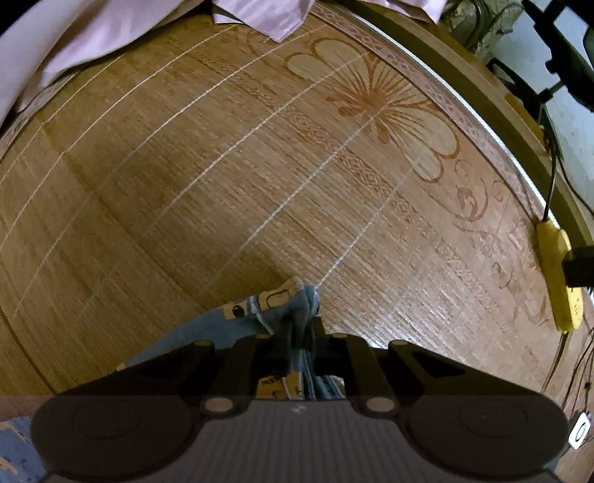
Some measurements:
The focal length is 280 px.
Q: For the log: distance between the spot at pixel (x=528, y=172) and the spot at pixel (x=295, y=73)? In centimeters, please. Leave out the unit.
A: 32.7
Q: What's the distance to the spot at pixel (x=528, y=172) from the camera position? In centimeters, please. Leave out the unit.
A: 27.4
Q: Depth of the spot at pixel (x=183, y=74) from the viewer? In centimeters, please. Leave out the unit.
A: 20.5
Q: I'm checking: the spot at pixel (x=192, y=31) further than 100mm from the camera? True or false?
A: true
